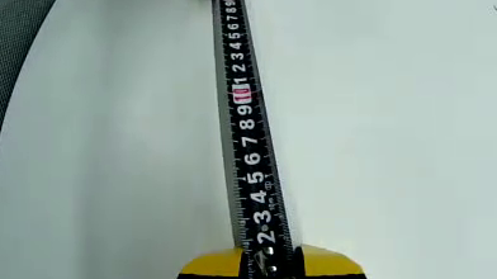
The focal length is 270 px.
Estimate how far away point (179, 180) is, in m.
0.145
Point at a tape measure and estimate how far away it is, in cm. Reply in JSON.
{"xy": [258, 204], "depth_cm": 12.6}
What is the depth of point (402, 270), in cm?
12.0
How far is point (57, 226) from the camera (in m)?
0.127
